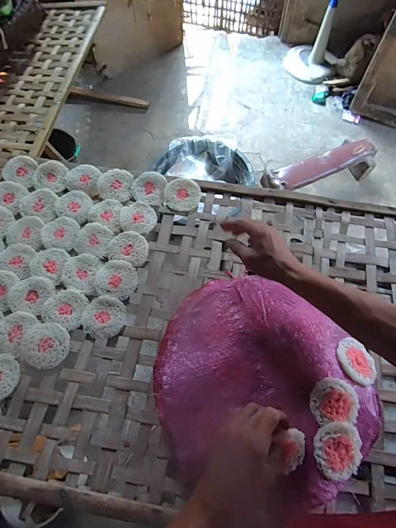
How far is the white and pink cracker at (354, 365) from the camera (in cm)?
52.2
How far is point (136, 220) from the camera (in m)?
0.647
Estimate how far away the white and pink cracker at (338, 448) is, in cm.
45.0
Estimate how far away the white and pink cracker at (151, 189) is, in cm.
67.3
